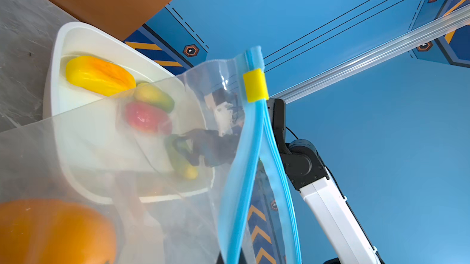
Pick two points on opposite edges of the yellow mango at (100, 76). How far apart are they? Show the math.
Real span ≈ 5.8 cm
Endpoints: (95, 92), (106, 61)
Span in pixels = √((106 − 95)² + (92 − 61)²) = 33 px
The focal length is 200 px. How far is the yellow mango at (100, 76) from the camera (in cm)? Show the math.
Depth = focal length × real span / span in pixels = 200 × 5.8 / 33 = 35.2 cm
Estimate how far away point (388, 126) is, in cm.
72.0
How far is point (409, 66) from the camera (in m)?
0.722
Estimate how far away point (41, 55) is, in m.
0.325
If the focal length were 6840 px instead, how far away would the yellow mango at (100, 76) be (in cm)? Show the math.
Depth = focal length × real span / span in pixels = 6840 × 5.8 / 33 = 1202.2 cm
